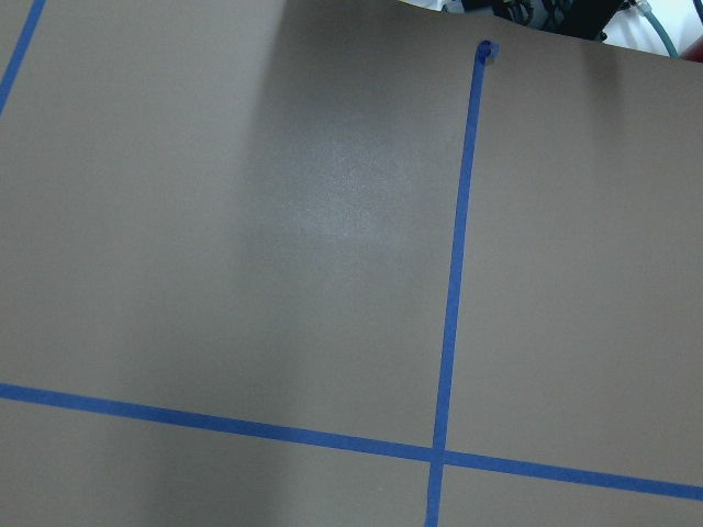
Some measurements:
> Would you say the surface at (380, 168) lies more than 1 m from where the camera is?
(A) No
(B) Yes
A
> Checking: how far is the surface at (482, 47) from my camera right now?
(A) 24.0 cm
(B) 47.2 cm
B
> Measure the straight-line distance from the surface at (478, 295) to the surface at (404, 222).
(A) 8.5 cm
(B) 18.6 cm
A
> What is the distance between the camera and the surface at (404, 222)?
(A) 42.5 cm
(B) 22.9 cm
A
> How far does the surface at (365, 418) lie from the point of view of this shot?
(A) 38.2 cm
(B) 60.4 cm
A
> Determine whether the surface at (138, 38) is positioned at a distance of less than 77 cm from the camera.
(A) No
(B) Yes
B
